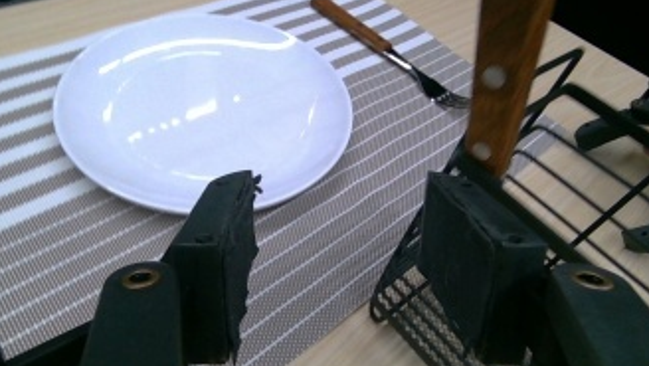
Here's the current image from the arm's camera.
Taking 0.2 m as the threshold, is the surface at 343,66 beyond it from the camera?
yes

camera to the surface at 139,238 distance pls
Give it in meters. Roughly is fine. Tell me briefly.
The surface at 139,238 sits 0.24 m from the camera.

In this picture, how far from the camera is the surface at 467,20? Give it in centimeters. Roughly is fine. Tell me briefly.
In camera coordinates, the surface at 467,20 has a depth of 46 cm.

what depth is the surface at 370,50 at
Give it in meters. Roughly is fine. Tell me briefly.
The distance between the lens and the surface at 370,50 is 0.40 m.

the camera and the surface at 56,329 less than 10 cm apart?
no

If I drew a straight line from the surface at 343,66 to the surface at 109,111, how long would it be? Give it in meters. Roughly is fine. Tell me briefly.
Going straight from the surface at 343,66 to the surface at 109,111 covers 0.19 m.

